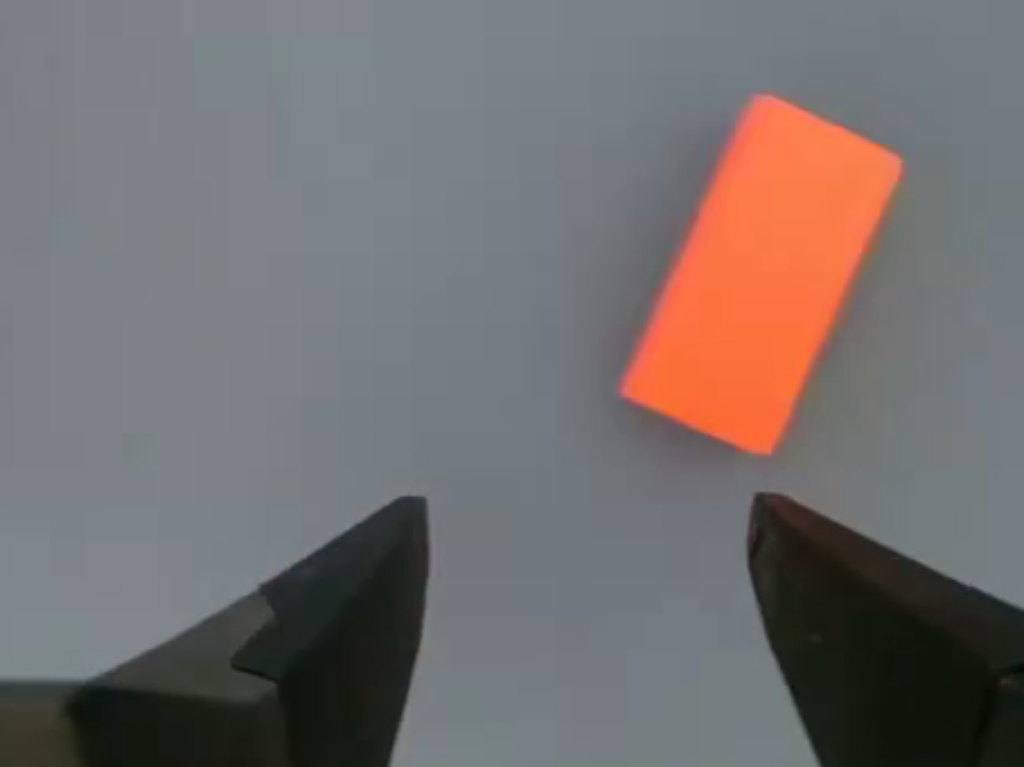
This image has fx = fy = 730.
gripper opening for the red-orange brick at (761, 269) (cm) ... 3.3
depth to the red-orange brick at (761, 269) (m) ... 0.140
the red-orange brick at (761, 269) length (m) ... 0.063
